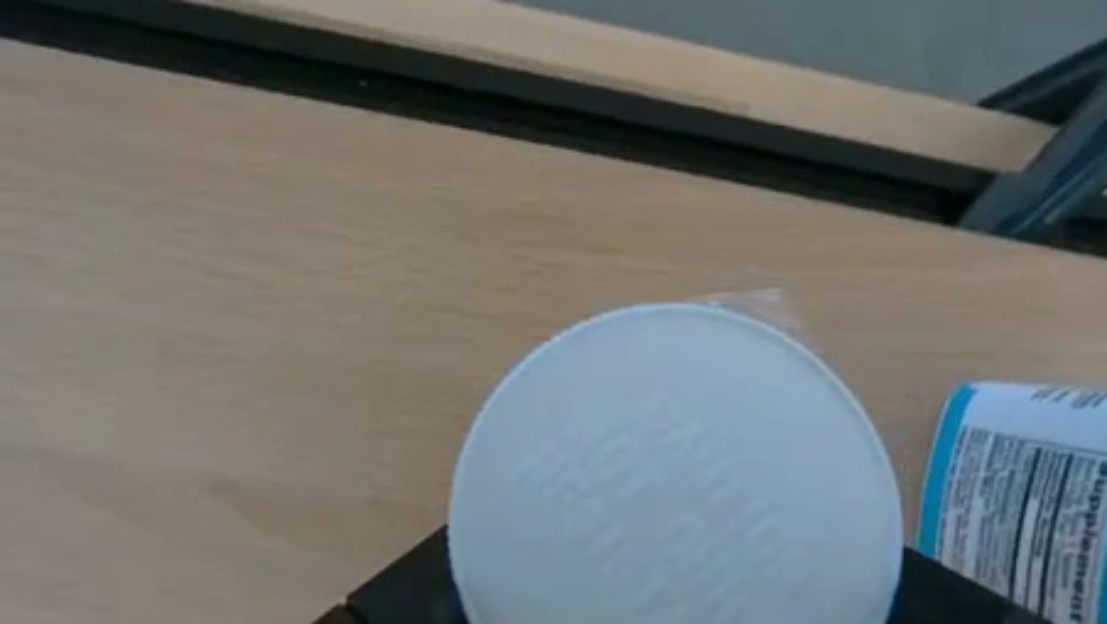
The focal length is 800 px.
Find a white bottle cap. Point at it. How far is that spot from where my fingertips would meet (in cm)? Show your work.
Where the fingertips would meet: pixel (660, 530), depth ≈ 10.9 cm
White bottle cap: pixel (673, 517), depth ≈ 7.9 cm
Forward = object depth - fingertip depth = 7.9 - 10.9 = -3.0 cm
Right of the fingertips ≈ -0.1 cm
Down from the fingertips ≈ -0.6 cm
Total distance = √(forward² + right² + down²) = √((-3.0)² + (-0.1)² + (-0.6)²) = 3.1 cm
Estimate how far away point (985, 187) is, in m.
0.189
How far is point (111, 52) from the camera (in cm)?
16.8
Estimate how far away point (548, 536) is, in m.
0.080
